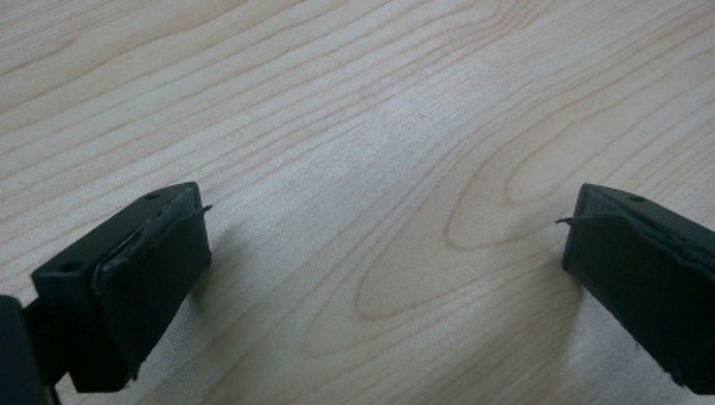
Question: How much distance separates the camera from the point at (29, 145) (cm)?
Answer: About 11.0 centimetres

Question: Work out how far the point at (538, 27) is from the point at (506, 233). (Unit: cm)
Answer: About 7.9 centimetres

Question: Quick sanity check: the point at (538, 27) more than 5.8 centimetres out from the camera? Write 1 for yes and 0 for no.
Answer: 1

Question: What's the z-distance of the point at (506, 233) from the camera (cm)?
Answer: About 10.1 centimetres

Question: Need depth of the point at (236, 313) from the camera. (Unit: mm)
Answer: About 93 millimetres

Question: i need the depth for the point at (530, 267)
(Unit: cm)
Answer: About 9.7 centimetres

